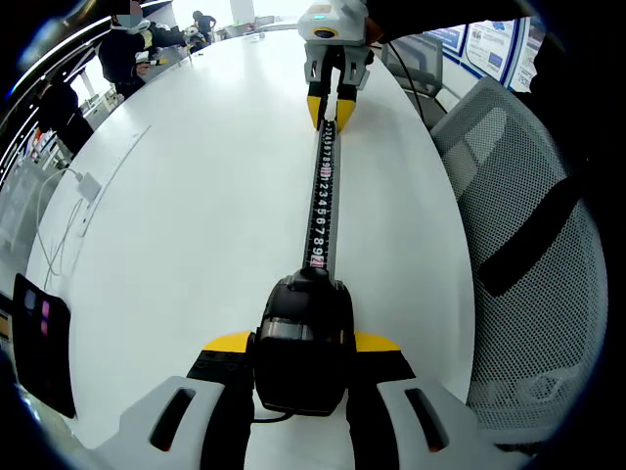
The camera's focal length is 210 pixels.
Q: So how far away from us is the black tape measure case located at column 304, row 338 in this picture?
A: roughly 0.073 m
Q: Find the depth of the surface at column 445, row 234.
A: roughly 0.195 m
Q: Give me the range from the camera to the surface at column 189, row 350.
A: roughly 0.149 m
